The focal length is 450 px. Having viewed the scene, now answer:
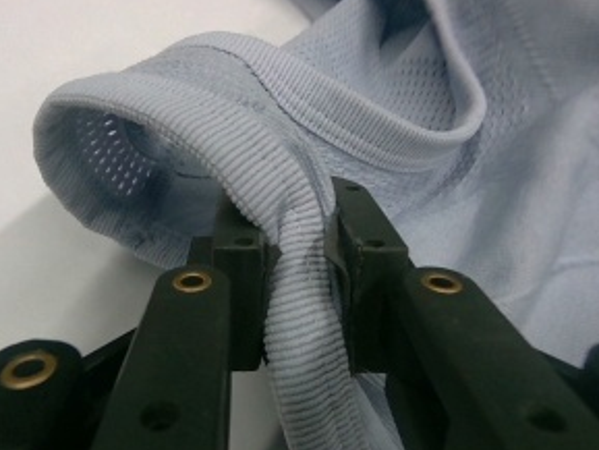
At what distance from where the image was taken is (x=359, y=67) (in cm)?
18.0

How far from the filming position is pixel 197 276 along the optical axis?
7.2 centimetres

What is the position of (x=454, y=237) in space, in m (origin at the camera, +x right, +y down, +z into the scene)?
(0.049, 0.004, 0.148)

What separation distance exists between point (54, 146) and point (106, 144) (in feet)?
0.047

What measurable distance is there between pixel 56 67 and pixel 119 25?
0.036 meters

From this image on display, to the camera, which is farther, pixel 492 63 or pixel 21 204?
pixel 492 63

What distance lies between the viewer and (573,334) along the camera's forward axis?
13.8 centimetres

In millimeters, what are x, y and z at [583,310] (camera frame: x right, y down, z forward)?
(85, 26, 143)

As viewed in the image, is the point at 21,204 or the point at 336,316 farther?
the point at 21,204

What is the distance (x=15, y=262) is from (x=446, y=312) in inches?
4.53

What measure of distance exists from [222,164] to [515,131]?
0.132 meters

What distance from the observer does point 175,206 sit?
0.128 meters

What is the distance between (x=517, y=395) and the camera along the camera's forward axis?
5.1cm

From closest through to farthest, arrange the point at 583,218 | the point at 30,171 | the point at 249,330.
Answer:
the point at 249,330 < the point at 30,171 < the point at 583,218

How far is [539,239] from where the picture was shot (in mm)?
145

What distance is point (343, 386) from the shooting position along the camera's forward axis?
0.289 feet

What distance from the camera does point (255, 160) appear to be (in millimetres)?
88

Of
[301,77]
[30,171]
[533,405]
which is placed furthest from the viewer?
[30,171]

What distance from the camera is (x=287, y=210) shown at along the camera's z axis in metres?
0.092

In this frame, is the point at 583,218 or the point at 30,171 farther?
the point at 583,218

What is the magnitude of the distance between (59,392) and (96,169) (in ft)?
0.228

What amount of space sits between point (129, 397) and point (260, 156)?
5.3cm

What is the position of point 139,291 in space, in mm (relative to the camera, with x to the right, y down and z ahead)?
(-44, 18, 121)
